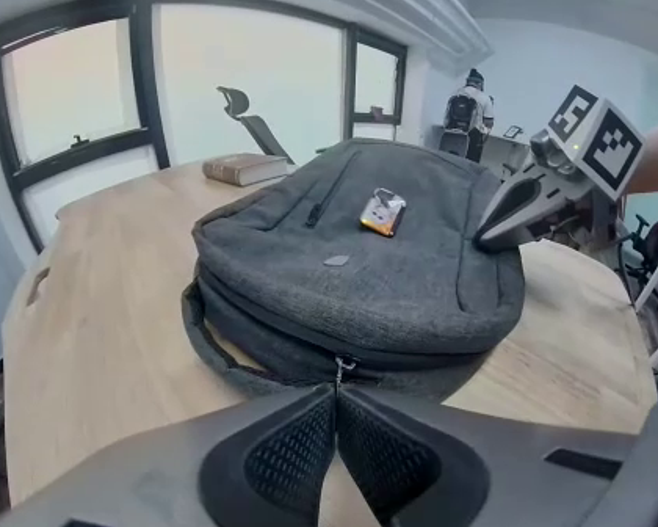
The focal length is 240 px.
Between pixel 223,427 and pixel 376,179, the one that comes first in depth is pixel 223,427.
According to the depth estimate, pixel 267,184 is 546 millimeters from the camera.
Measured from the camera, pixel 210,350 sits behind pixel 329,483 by 50 millimeters.
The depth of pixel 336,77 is 1778 millimeters.
